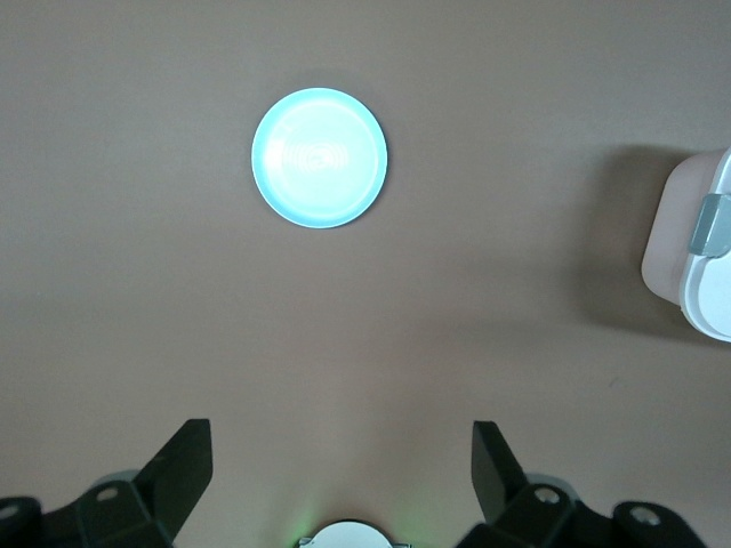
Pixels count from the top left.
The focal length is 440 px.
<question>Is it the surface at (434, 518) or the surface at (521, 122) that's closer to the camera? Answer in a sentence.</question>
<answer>The nearer one is the surface at (521, 122).</answer>
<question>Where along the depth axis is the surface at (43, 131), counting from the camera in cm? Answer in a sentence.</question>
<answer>The depth is 62.8 cm.</answer>
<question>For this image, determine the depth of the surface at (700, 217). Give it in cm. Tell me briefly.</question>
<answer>Estimated at 46.7 cm.</answer>
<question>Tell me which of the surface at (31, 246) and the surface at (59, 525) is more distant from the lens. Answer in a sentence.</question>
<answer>The surface at (31, 246) lies farther out.</answer>
